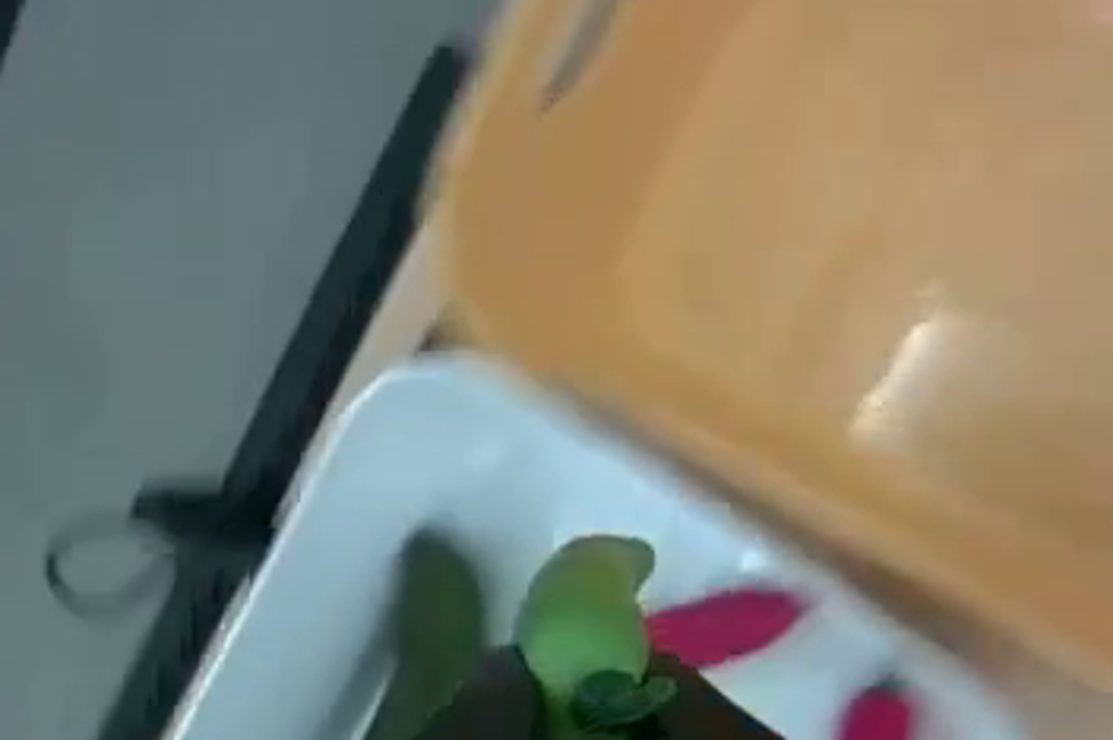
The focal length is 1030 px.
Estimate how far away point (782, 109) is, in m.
0.238
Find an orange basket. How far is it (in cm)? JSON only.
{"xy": [988, 229], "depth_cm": 22.2}
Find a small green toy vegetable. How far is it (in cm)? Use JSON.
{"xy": [580, 630], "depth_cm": 10.0}
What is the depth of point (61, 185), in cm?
142.0
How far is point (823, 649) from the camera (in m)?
0.238
